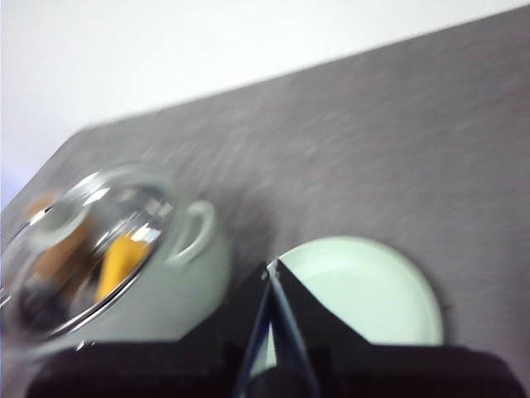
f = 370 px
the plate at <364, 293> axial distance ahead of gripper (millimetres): 198
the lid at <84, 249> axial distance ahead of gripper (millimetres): 319
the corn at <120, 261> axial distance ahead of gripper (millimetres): 273
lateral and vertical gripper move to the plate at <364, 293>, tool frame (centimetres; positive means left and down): -9.3, 15.2
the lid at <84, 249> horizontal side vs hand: left
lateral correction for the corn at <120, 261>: left
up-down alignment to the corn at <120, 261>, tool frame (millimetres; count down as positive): 160
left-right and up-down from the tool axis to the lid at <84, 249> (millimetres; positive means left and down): 245, 169
